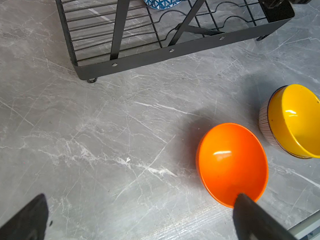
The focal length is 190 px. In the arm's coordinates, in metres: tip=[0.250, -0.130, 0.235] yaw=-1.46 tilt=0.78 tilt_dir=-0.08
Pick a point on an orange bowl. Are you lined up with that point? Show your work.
Orange bowl: pixel (231, 162)
Where the gripper would land if it went straight down: (117, 173)
Error right in the image ~ 0.187 m
Error up in the image ~ 0.012 m
Image right, in the arm's axes = (cos(yaw), sin(yaw)) = (cos(-1.46), sin(-1.46)) = (0.111, -0.994)
Image up, in the arm's axes = (-sin(yaw), cos(yaw)) = (0.994, 0.111)
Move = error right * image right + error up * image up = 0.187 * (0.111, -0.994) + 0.012 * (0.994, 0.111) = (0.033, -0.185) m
Target = tip + move = (0.250, -0.130) + (0.033, -0.185) = (0.283, -0.315) m
Distance to move = sqrt(0.033**2 + (-0.185)**2) = 0.188 m
Lined up (within 0.02 m)? 0.188 >= 0.02, so no
